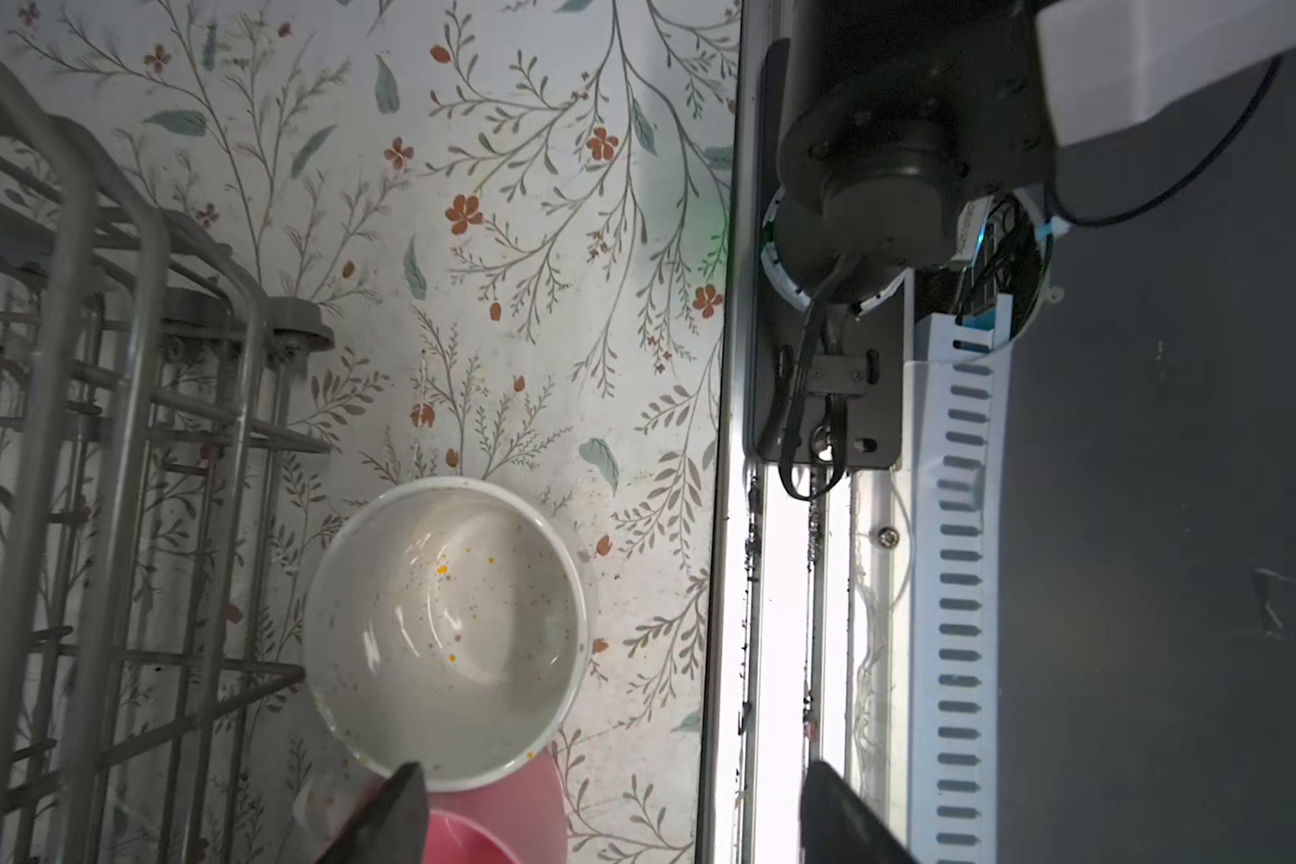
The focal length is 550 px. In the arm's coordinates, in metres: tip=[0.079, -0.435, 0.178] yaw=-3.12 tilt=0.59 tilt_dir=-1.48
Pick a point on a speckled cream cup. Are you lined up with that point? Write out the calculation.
Speckled cream cup: at (446, 618)
Where the gripper would land: (623, 641)
Gap right in the picture ≈ -0.081 m
Gap up in the picture ≈ 0.012 m
Picture right, in the arm's axes = (cos(yaw), sin(yaw)) = (cos(-3.12), sin(-3.12)) = (-1.000, -0.022)
Picture up, in the arm's axes = (-sin(yaw), cos(yaw)) = (0.022, -1.000)
Move = gap right * picture right + gap up * picture up = -0.081 * (-1.000, -0.022) + 0.012 * (0.022, -1.000) = (0.081, -0.010) m
Target = tip + move = (0.079, -0.435) + (0.081, -0.010) = (0.160, -0.445) m
Length of the move = sqrt(0.081^2 + (-0.010)^2) = 0.082 m
Lined up (within 0.02 m)? 0.082 >= 0.02, so no
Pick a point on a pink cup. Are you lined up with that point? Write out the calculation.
Pink cup: at (500, 820)
Where the gripper would land: (623, 641)
Gap right in the picture ≈ -0.036 m
Gap up in the picture ≈ -0.035 m
Picture right, in the arm's axes = (cos(yaw), sin(yaw)) = (cos(-3.12), sin(-3.12)) = (-1.000, -0.022)
Picture up, in the arm's axes = (-sin(yaw), cos(yaw)) = (0.022, -1.000)
Move = gap right * picture right + gap up * picture up = -0.036 * (-1.000, -0.022) + (-0.035) * (0.022, -1.000) = (0.035, 0.036) m
Target = tip + move = (0.079, -0.435) + (0.035, 0.036) = (0.114, -0.399) m
Length of the move = sqrt(0.035^2 + 0.036^2) = 0.050 m
Lined up (within 0.02 m)? 0.050 >= 0.02, so no
